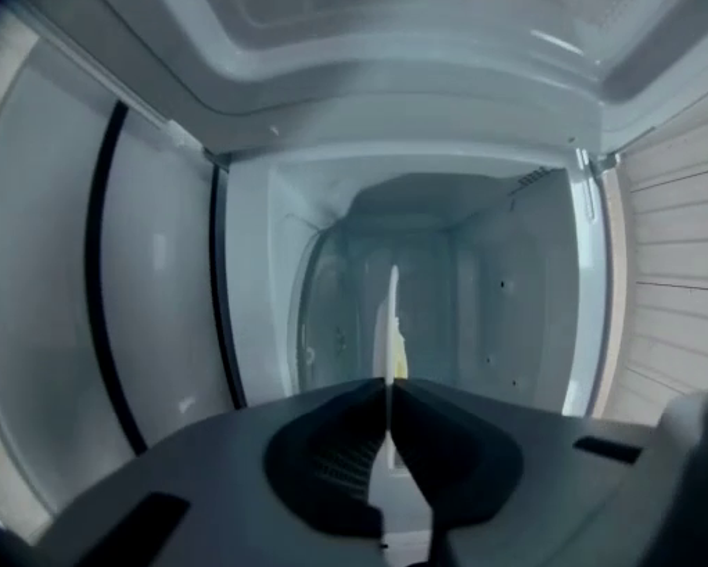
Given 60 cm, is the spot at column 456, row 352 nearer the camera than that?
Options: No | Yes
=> Yes
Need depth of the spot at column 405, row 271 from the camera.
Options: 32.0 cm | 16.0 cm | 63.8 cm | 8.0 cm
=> 32.0 cm
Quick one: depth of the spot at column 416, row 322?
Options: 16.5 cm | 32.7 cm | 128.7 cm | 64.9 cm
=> 32.7 cm
